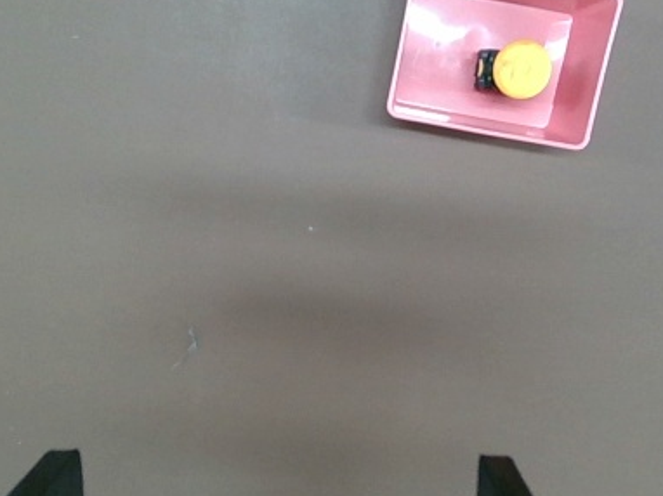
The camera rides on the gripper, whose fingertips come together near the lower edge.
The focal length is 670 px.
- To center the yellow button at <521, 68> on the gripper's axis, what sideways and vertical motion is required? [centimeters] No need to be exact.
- 14 cm to the right, 13 cm up.
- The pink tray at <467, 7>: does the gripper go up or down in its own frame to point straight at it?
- Up.
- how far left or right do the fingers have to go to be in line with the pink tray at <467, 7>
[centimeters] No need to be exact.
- 12 cm to the right.
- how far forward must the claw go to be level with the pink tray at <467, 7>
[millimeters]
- About 375 mm.
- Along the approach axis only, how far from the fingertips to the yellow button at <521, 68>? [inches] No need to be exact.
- About 12 in.
